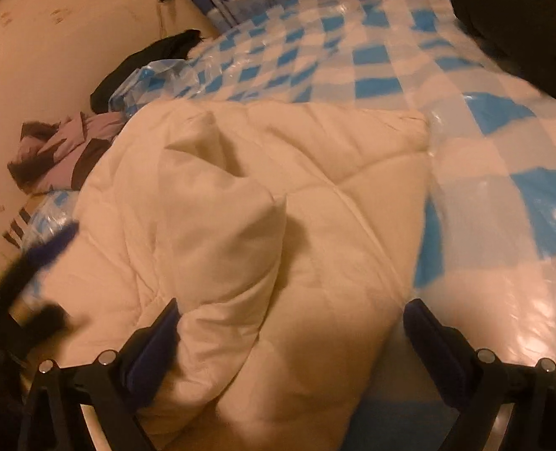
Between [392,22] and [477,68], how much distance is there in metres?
0.242

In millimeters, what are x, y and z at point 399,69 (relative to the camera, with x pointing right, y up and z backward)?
(158, 212, -273)

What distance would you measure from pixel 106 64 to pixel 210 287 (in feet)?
4.799

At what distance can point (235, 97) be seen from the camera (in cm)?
52.4

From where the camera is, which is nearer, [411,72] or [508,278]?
[508,278]

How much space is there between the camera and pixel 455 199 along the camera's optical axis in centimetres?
13.3

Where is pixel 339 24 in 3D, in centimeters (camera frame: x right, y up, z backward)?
(13.3, 47.3, -45.5)

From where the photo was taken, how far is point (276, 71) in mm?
490

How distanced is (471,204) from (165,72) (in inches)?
34.98

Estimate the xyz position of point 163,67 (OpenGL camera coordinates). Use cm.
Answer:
(-38.5, 51.5, -67.1)

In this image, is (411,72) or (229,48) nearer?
(411,72)

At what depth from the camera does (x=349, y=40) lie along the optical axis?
14.99 inches

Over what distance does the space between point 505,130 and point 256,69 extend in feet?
1.845

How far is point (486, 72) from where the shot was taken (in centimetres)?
18.5

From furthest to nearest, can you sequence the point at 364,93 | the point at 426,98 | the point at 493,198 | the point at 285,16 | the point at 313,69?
the point at 285,16, the point at 313,69, the point at 364,93, the point at 426,98, the point at 493,198

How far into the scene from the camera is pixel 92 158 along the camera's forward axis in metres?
0.678

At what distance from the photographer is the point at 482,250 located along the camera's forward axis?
0.106 meters

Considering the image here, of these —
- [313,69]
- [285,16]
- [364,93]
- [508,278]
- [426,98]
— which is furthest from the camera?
[285,16]

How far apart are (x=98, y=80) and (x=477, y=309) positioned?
1.489m

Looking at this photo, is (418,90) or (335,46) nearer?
(418,90)

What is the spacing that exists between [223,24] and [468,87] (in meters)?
1.021

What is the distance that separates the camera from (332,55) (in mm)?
401

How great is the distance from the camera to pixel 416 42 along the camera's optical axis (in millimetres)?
296
